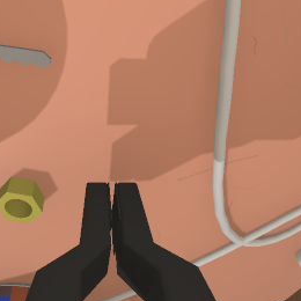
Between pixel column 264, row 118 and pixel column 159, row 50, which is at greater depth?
Pixel column 264, row 118
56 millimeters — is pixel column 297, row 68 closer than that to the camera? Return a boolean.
False
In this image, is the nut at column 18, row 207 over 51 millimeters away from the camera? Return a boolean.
True
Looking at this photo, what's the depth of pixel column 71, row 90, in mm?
About 95 millimeters
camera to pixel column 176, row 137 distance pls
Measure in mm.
About 117 millimeters
